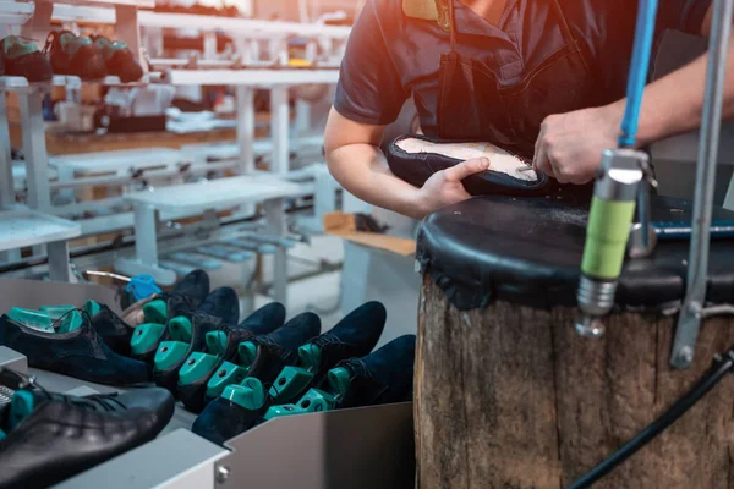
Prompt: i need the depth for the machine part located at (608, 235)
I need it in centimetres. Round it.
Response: 115 centimetres

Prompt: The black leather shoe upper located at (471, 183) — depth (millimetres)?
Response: 1596 millimetres

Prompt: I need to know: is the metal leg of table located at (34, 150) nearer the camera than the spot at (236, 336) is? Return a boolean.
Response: false

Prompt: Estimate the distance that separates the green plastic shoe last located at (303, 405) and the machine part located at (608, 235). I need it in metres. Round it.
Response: 0.65 metres

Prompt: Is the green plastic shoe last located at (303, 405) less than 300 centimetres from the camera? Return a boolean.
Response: true

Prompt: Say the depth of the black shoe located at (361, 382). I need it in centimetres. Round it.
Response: 164 centimetres

